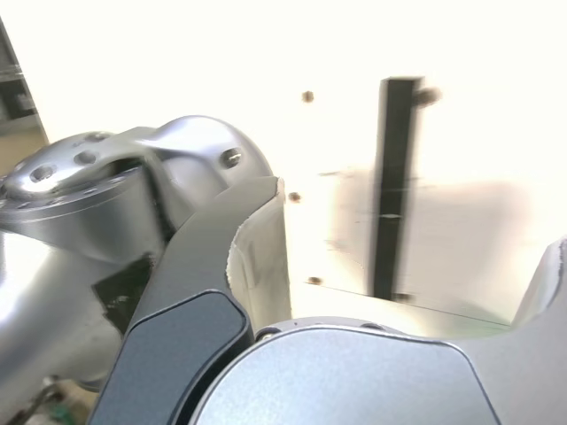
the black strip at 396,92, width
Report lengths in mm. It's about 18 millimetres across.
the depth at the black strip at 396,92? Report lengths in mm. 180 millimetres from the camera.
